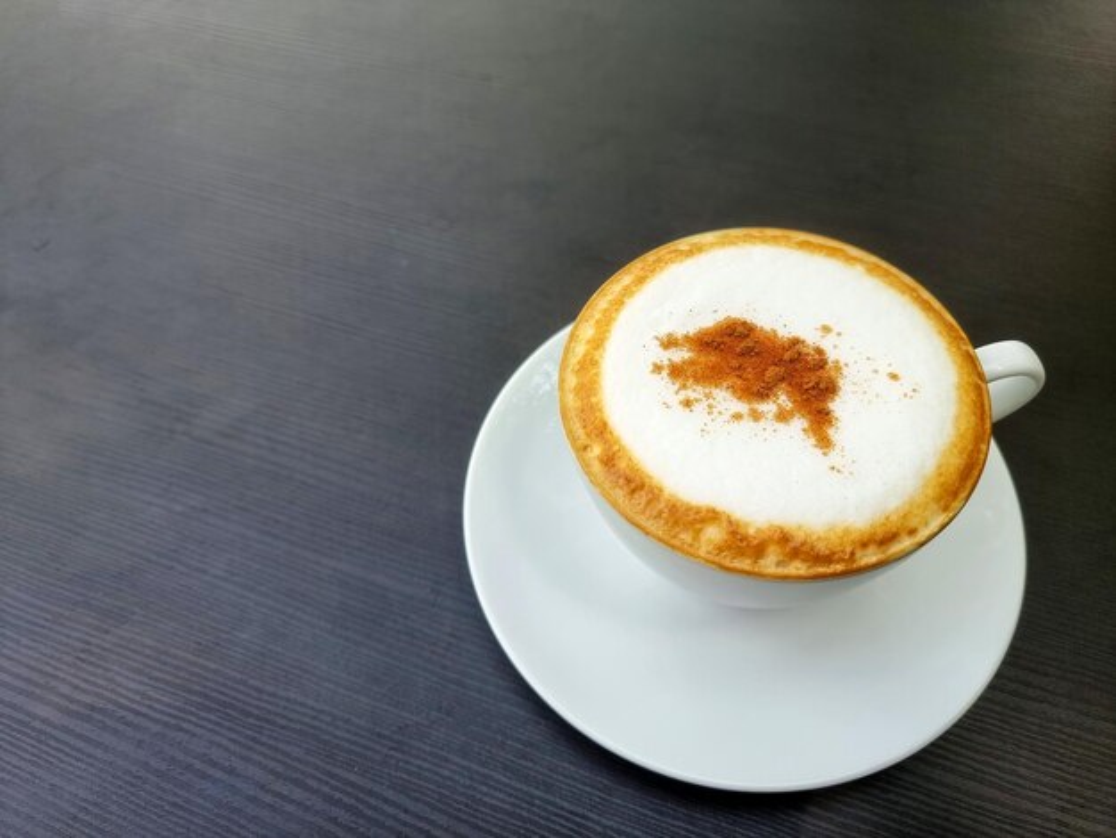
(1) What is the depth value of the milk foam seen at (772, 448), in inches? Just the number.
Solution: 9.3
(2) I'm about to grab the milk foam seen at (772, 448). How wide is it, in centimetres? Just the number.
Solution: 8.1
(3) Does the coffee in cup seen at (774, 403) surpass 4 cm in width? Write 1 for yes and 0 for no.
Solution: 1
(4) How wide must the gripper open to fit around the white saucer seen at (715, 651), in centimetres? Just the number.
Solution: 12.9
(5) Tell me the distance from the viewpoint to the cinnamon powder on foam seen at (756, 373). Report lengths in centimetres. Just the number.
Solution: 24.8
